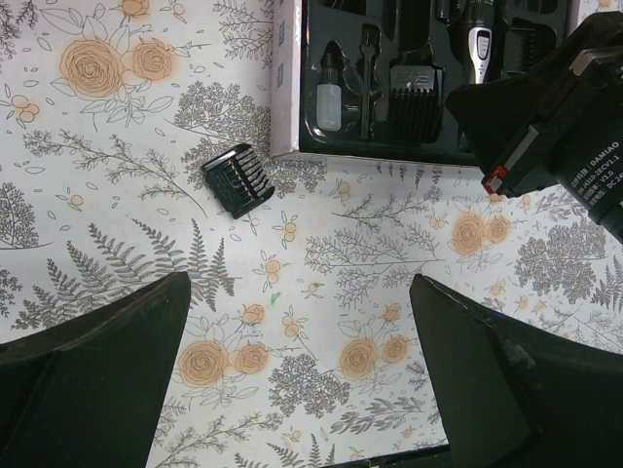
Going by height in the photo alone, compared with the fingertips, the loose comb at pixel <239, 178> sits higher.
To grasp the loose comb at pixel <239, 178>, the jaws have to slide left.
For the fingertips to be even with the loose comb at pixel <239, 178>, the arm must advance 0.146 m.
